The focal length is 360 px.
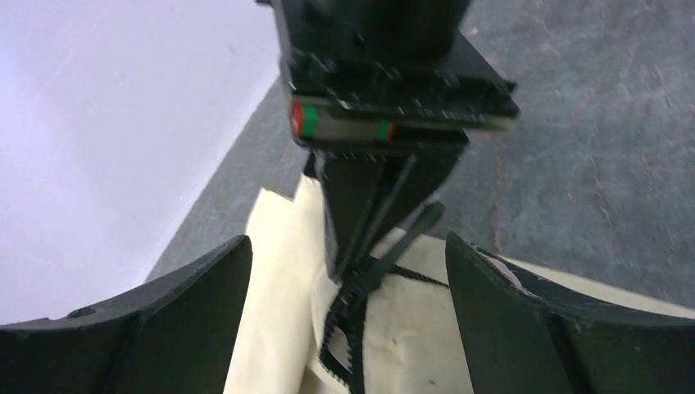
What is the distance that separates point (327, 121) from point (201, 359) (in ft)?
0.24

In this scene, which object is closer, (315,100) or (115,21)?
(315,100)

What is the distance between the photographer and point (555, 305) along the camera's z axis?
0.245 ft

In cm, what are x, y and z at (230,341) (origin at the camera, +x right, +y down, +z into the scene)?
(-4.2, 4.9, 12.0)

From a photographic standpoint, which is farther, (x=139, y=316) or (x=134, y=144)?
(x=134, y=144)

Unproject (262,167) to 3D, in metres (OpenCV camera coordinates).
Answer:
(-0.122, -0.041, 0.476)

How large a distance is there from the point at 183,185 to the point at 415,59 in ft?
1.81

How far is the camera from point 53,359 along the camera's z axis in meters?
0.05

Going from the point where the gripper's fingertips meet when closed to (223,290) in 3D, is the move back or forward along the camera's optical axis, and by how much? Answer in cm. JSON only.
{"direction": "back", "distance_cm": 3.7}

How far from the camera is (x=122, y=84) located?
505 mm

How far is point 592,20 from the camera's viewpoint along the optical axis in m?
0.26

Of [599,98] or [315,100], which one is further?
[599,98]

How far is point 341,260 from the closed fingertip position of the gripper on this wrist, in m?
0.01

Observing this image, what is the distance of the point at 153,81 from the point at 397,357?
1.792 ft

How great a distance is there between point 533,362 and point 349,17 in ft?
0.34

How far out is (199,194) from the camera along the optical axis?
1.891 ft

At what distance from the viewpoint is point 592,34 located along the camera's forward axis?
24.8 centimetres

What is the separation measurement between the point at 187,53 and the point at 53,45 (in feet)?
0.53

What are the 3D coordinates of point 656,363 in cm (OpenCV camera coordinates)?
(4.3, 2.3, 4.9)

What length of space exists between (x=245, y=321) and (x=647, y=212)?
0.918 ft

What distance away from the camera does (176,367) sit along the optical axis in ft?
0.27

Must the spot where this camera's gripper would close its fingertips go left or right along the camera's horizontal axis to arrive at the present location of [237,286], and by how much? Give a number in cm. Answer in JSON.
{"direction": "left", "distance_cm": 3.9}

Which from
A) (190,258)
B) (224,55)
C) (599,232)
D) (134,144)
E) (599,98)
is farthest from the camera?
(224,55)

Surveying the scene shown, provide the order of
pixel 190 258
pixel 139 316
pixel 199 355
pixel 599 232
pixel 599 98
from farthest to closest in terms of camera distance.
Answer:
pixel 190 258 > pixel 599 98 > pixel 599 232 > pixel 199 355 > pixel 139 316

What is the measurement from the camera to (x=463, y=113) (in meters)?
0.11

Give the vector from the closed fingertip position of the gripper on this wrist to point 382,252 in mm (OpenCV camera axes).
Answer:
(15, 6, 10)

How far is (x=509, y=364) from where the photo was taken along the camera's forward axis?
8.9 cm
